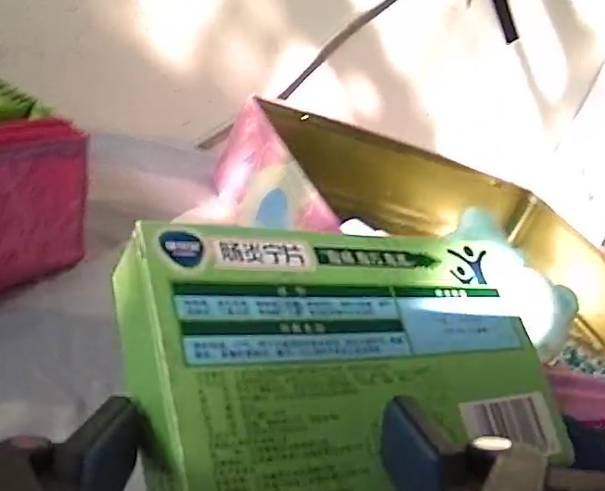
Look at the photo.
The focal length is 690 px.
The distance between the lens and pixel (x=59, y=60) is forty-eight centimetres.
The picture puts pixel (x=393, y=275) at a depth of nineteen centimetres.
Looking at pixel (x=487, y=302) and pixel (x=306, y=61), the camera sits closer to pixel (x=487, y=302).
